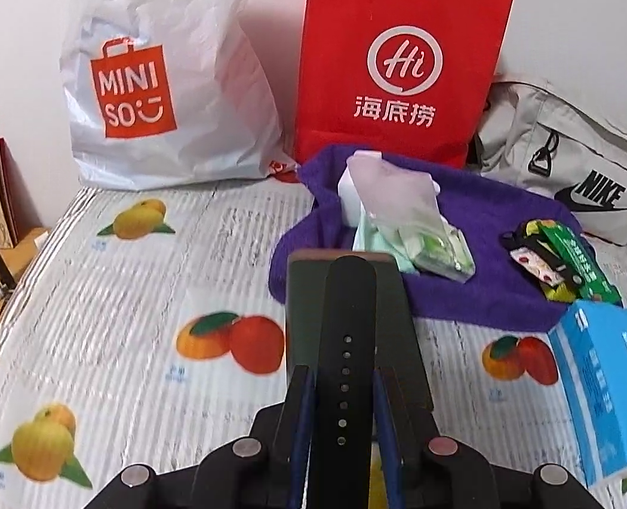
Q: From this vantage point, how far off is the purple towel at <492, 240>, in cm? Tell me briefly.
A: The depth of the purple towel at <492, 240> is 38.9 cm.
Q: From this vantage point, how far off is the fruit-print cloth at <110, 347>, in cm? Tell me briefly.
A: The depth of the fruit-print cloth at <110, 347> is 25.1 cm.
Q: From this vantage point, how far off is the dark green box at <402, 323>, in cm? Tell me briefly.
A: The depth of the dark green box at <402, 323> is 21.9 cm.
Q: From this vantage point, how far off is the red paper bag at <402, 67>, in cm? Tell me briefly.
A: The depth of the red paper bag at <402, 67> is 36.8 cm.
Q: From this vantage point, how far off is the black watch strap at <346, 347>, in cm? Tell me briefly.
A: The depth of the black watch strap at <346, 347> is 12.9 cm.
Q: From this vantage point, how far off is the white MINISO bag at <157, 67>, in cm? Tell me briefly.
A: The depth of the white MINISO bag at <157, 67> is 27.6 cm.
